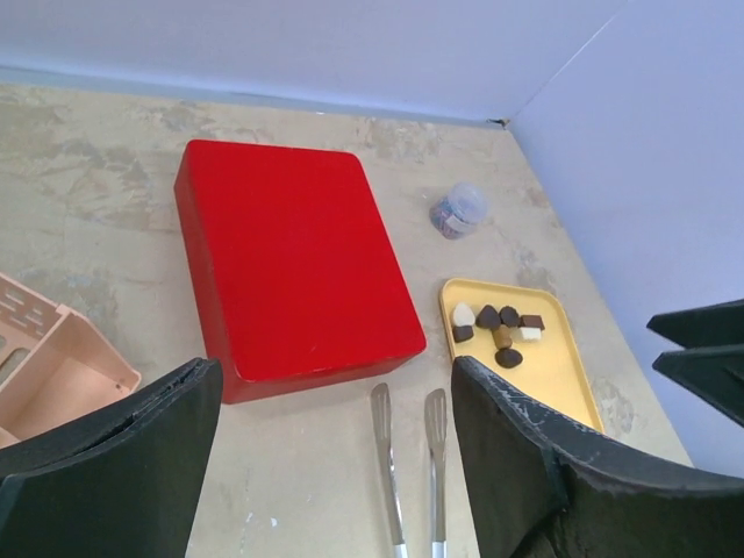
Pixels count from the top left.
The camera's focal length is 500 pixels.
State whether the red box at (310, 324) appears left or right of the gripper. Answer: My answer: left.
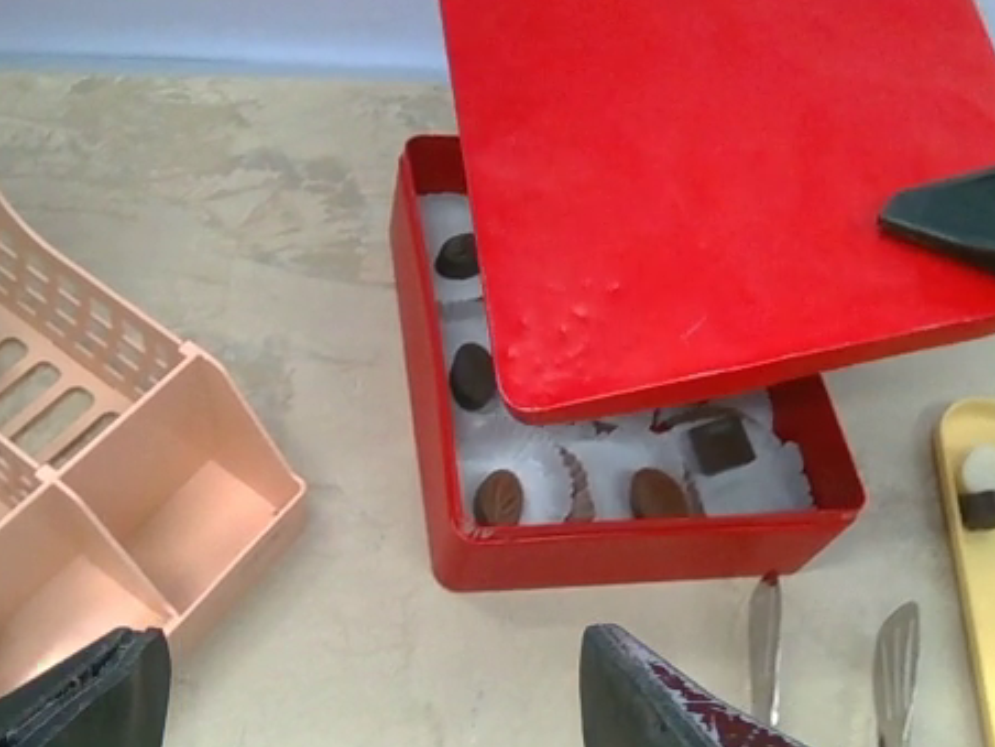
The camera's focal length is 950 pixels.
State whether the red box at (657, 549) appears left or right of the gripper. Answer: My answer: right.
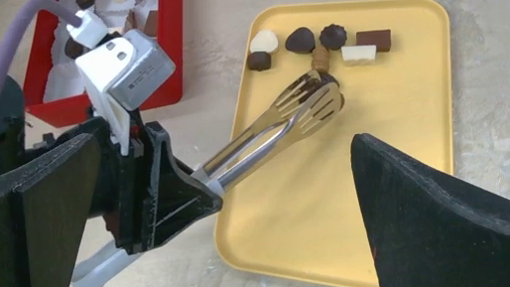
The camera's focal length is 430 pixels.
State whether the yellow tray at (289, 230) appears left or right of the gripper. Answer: My answer: right.
